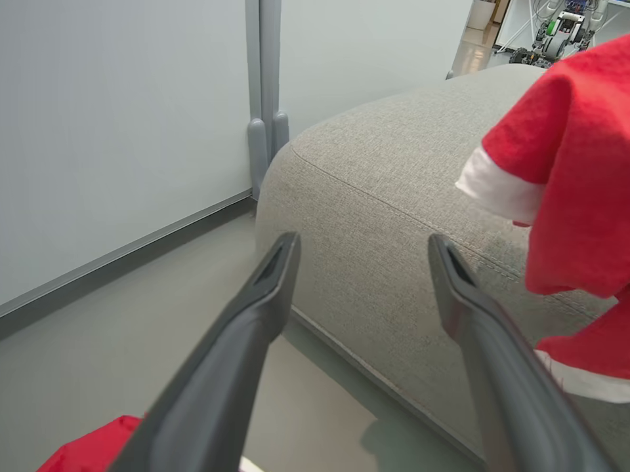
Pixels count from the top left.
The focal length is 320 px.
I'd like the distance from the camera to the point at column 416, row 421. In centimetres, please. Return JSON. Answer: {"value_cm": 46.9}
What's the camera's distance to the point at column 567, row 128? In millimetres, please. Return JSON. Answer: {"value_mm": 104}
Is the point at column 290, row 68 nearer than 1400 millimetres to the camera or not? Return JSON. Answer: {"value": true}
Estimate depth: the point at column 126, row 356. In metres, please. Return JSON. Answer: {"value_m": 0.520}
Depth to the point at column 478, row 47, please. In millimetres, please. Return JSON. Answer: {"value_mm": 3469}
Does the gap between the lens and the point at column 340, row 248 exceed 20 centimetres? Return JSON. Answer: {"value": true}
